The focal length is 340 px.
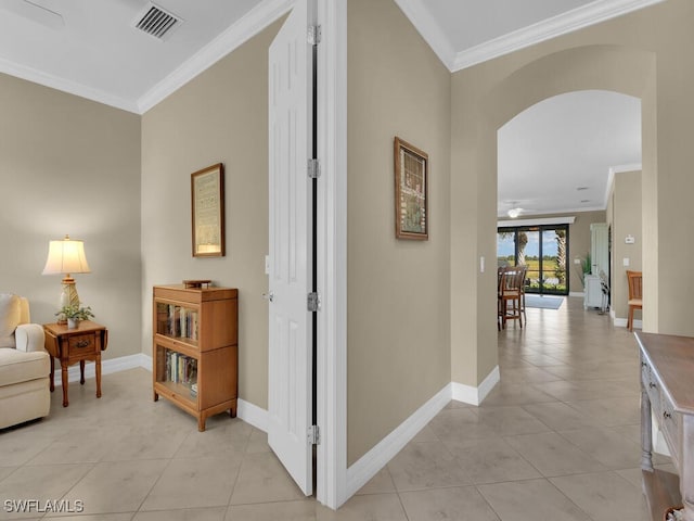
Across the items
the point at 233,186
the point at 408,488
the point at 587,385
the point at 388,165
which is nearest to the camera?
the point at 408,488

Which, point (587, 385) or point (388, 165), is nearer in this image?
point (388, 165)

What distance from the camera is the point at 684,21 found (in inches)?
77.4

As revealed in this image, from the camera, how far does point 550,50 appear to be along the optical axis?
2381 millimetres

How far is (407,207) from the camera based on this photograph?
2.20 m

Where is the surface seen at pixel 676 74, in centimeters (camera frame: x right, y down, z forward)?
(191, -108, 198)

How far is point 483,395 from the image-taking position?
2807 millimetres

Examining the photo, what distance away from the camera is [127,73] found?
3.08m

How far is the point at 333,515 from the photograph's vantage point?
1536mm

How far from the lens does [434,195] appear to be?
2576 mm

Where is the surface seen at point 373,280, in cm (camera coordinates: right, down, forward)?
(15, 11, 190)

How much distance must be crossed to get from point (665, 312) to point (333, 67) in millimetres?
2325

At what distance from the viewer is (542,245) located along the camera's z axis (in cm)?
1149

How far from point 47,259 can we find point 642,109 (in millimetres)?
4887

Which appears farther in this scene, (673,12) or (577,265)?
(577,265)

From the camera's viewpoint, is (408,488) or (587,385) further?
(587,385)

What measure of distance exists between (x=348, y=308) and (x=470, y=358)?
151 centimetres

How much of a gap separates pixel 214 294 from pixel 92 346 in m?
1.34

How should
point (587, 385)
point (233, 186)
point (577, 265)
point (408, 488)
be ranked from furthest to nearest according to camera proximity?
point (577, 265)
point (587, 385)
point (233, 186)
point (408, 488)

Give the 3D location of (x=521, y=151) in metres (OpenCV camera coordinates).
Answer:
(2.60, -1.63, 5.08)

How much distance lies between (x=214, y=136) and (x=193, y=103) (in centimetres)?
50

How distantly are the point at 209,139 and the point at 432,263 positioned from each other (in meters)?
2.06

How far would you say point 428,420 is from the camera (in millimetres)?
2428
